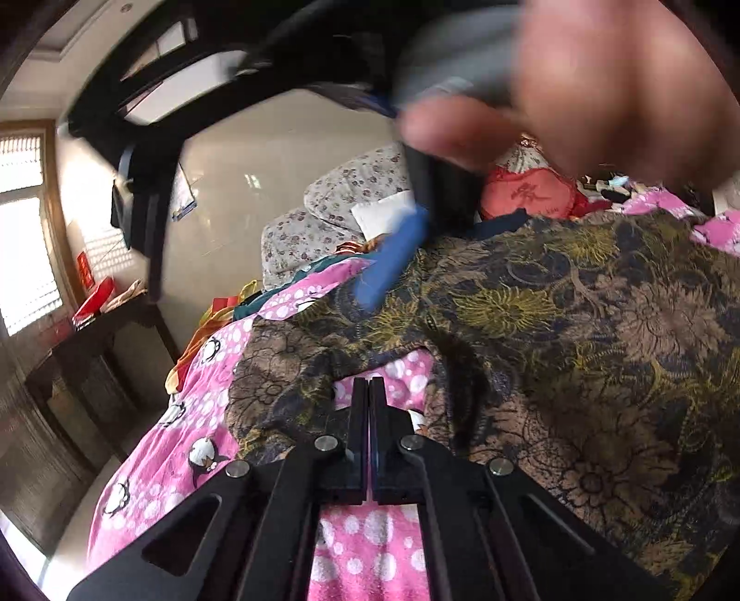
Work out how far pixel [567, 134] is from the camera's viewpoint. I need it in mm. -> Somewhere near 33 mm.
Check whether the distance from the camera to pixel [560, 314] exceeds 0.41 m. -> nope
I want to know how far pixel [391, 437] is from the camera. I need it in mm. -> Roughly 86 mm from the viewpoint.
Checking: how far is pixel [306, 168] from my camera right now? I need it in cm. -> 119.7 cm.
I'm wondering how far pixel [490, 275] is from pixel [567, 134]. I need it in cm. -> Straight line: 29.1 cm.
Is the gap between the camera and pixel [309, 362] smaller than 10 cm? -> nope
